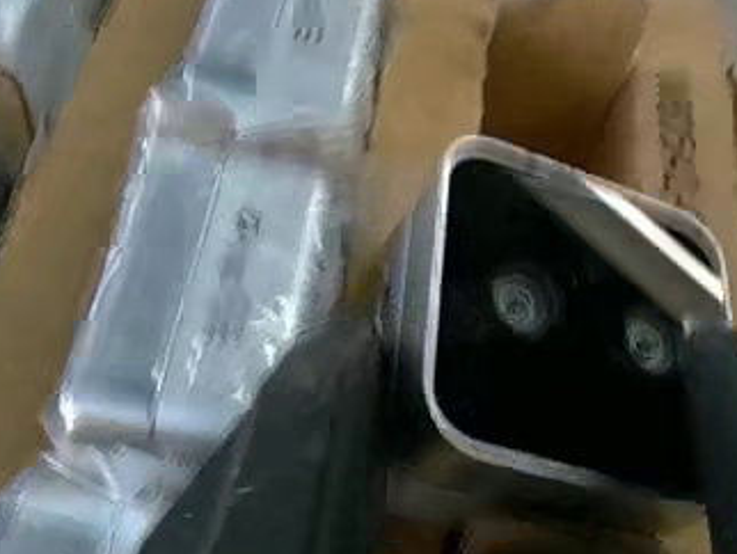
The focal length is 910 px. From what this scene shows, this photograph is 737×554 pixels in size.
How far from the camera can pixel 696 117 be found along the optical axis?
14.9cm

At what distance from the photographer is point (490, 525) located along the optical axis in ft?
0.326

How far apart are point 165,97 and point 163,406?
0.151ft

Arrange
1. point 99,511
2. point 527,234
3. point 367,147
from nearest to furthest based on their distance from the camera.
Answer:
point 99,511 → point 527,234 → point 367,147

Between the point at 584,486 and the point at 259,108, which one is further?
the point at 259,108

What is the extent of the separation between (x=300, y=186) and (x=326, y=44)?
0.027 metres

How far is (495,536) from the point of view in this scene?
0.099 meters

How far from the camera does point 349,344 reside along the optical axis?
0.339 ft

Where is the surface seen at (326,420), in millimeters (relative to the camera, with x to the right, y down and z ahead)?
(-4, 14, 88)

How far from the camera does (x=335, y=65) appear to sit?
0.420 ft

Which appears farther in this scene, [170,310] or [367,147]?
[367,147]

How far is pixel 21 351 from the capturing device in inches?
4.38

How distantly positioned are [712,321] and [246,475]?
63 mm

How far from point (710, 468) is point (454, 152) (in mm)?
49

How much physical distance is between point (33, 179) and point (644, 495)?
9.0cm

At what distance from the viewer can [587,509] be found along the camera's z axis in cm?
10.1

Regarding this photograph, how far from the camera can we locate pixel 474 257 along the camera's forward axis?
108mm

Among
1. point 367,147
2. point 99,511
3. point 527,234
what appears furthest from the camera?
point 367,147

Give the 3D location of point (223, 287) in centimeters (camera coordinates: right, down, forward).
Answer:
(-1.6, 0.1, 10.4)

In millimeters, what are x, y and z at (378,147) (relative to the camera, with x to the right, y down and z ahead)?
(2, -19, 137)

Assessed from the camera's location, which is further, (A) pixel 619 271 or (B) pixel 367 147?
(B) pixel 367 147

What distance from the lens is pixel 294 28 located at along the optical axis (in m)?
0.131

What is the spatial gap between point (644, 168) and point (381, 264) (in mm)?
51
